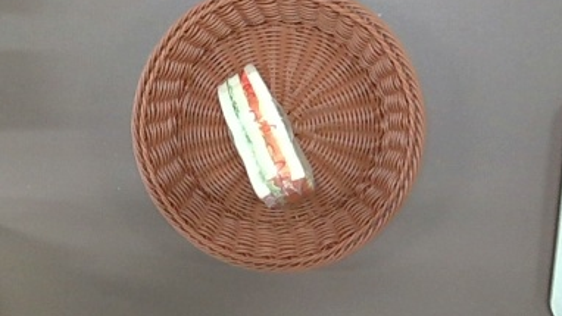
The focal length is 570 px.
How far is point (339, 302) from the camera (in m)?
0.659
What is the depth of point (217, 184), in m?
0.630
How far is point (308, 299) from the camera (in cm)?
66.1
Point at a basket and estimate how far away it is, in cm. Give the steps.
Location: (389, 109)
Opposite edges: (131, 125), (424, 125)
Size in the image = 424 - 131 = 293 px
Physical size ≈ 29.5 cm
Distance = focal length * physical size / size in the image = 570 * 29.5 / 293 = 57.4 cm
